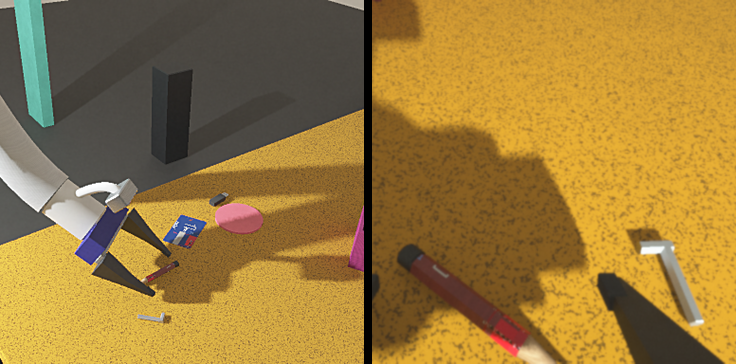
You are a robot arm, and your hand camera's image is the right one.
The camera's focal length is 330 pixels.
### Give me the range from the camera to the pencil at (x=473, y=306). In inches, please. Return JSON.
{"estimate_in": 5.1}

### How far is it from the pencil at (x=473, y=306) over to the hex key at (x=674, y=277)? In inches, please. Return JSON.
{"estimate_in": 3.6}

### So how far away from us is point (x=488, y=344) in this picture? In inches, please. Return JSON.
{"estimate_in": 5.1}

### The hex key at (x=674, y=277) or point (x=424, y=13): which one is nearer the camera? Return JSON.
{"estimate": "hex key at (x=674, y=277)"}

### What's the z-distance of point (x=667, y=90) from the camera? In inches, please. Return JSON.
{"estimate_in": 10.7}

